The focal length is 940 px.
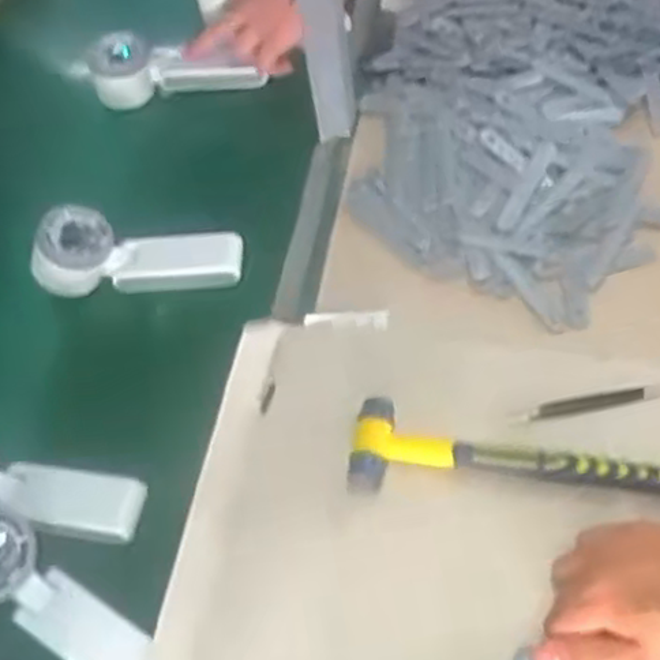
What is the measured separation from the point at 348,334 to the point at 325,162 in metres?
0.19

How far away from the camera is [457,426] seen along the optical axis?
655 mm

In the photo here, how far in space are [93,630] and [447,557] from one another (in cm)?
22.7

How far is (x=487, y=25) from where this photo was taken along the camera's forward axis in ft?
2.85

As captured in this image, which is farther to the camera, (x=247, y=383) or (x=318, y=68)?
(x=318, y=68)

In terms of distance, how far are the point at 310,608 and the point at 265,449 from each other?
116mm

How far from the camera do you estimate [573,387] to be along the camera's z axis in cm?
66.3

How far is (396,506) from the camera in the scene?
0.62m

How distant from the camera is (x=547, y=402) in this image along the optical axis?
65.8 cm

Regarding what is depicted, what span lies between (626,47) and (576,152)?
149mm

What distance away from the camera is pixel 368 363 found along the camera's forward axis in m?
0.69

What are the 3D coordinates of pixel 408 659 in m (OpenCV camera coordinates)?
(0.048, 0.199, 0.583)

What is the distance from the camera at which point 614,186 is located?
754mm

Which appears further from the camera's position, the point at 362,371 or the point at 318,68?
the point at 318,68

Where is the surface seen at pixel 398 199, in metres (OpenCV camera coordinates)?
(0.057, -0.108, 0.764)

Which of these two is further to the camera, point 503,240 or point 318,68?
point 318,68

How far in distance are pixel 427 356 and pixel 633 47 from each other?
0.38 m

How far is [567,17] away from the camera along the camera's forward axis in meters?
0.87

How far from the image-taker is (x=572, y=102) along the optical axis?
805 millimetres

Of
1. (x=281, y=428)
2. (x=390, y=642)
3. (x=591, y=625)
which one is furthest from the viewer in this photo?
(x=281, y=428)

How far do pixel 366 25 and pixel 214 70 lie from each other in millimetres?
159

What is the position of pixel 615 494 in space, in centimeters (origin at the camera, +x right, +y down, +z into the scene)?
(18.4, 10.5, 60.7)

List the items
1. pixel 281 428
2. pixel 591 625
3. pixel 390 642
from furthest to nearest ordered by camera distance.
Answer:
1. pixel 281 428
2. pixel 390 642
3. pixel 591 625
